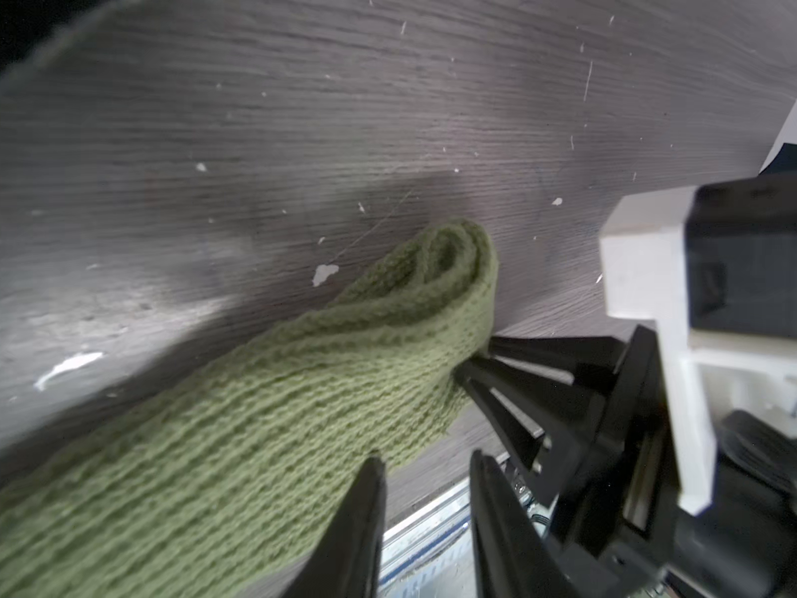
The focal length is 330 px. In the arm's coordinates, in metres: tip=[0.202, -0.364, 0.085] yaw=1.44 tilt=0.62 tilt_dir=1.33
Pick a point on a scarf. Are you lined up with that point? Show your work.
Scarf: at (248, 414)
Going straight down, the gripper lands at: (353, 377)
Error right in the image ≈ -0.036 m
Error up in the image ≈ -0.002 m
Image right, in the arm's axes = (cos(yaw), sin(yaw)) = (cos(1.44), sin(1.44)) = (0.130, 0.991)
Image up, in the arm's axes = (-sin(yaw), cos(yaw)) = (-0.991, 0.130)
Move = error right × image right + error up × image up = -0.036 × (0.130, 0.991) + (-0.002) × (-0.991, 0.130) = (-0.003, -0.036) m
Goal = tip + move = (0.202, -0.364) + (-0.003, -0.036) = (0.199, -0.400) m
Distance to move = √((-0.003)² + (-0.036)²) = 0.036 m
Lined up (within 0.02 m)? 0.036 ≥ 0.02, so no
